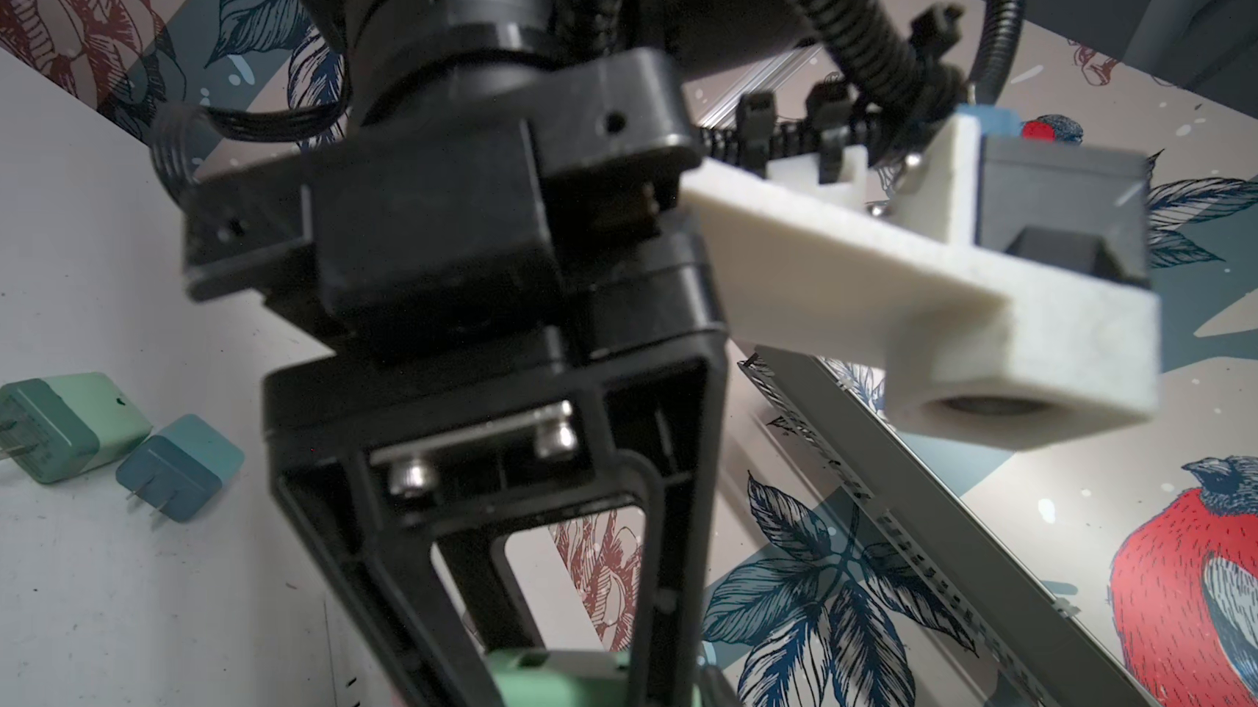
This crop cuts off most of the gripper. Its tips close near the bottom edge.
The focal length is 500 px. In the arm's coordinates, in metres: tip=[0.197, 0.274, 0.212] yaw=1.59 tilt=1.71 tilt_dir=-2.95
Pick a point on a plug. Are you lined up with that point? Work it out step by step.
Plug: pixel (65, 424)
Where the gripper would land if it went straight down: (574, 691)
Offset right in the image ≈ -0.155 m
Offset up in the image ≈ 0.142 m
Image right, in the arm's axes = (cos(yaw), sin(yaw)) = (cos(1.59), sin(1.59)) = (-0.019, 1.000)
Image up, in the arm's axes = (-sin(yaw), cos(yaw)) = (-1.000, -0.019)
Move = offset right * image right + offset up * image up = -0.155 * (-0.019, 1.000) + 0.142 * (-1.000, -0.019) = (-0.139, -0.158) m
Goal = tip + move = (0.197, 0.274) + (-0.139, -0.158) = (0.058, 0.116) m
Length of the move = sqrt((-0.139)^2 + (-0.158)^2) = 0.210 m
Lined up (within 0.02 m)? 0.210 >= 0.02, so no
